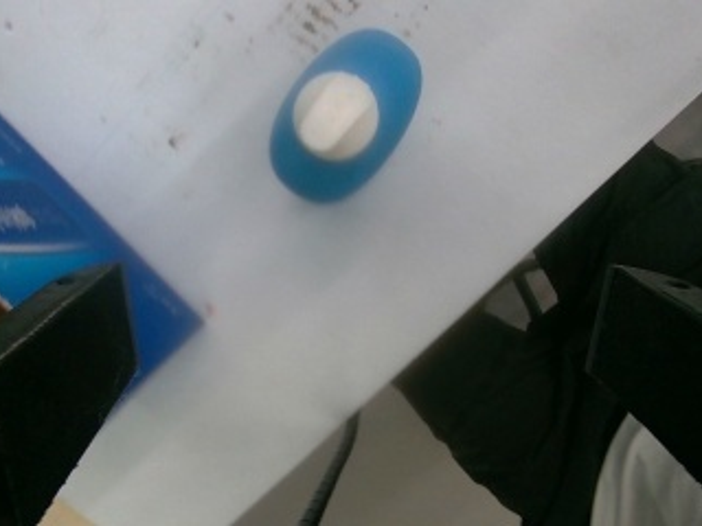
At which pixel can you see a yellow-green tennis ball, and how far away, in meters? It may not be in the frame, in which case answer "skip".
skip
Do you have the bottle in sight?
yes
